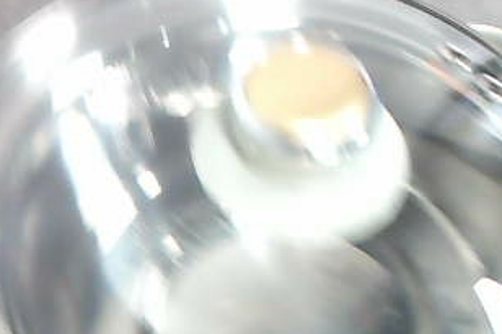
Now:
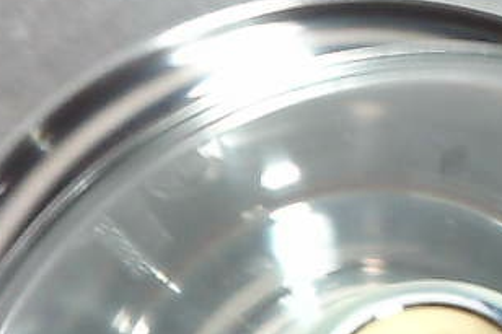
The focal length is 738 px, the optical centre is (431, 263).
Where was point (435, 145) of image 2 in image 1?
hidden
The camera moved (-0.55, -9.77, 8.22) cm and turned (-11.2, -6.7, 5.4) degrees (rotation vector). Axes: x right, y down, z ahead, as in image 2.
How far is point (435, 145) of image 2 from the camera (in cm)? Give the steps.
Same point in image 1: hidden, so can't triangulate
Depth ~ 20.0 cm
